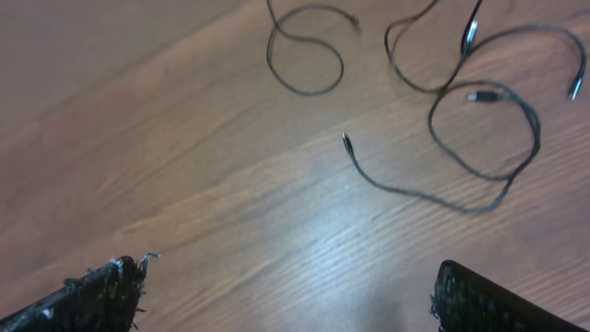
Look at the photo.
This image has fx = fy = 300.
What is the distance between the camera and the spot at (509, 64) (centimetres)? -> about 47.9 centimetres
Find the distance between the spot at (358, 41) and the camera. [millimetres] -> about 565 millimetres
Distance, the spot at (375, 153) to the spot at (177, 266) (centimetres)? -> about 39.6 centimetres
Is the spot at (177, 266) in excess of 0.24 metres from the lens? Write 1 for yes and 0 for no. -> 1
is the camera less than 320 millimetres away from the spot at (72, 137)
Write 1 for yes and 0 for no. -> 0
